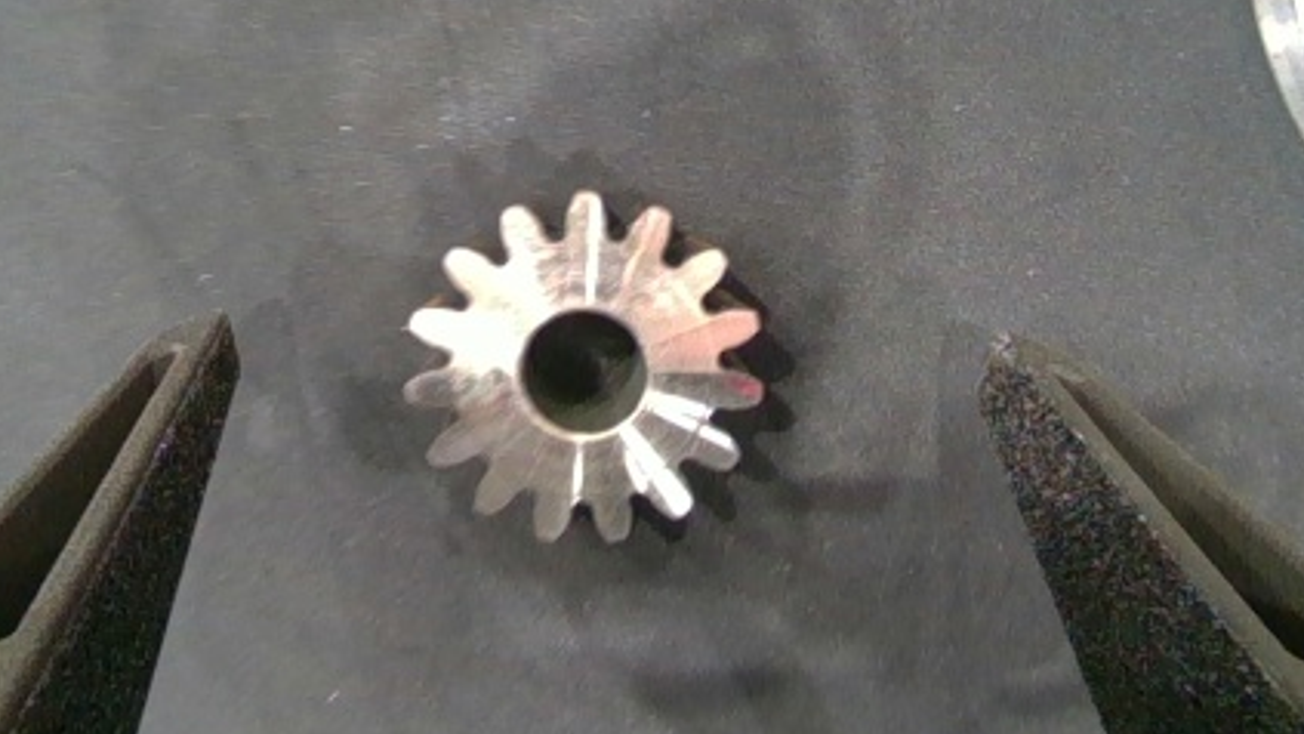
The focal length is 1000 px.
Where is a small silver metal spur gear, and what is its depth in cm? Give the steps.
Location: (581, 383)
Edge pixels: (579, 502), (592, 191)
Size in the image = sqrt((592 - 579)^2 + (502 - 191)^2) = 311 px
True size ≈ 3.9 cm
Distance from the camera = focal length * true size / size in the image = 1000 * 3.9 / 311 = 12.5 cm
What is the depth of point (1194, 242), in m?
0.138
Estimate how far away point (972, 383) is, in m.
0.143
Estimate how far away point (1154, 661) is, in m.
0.088
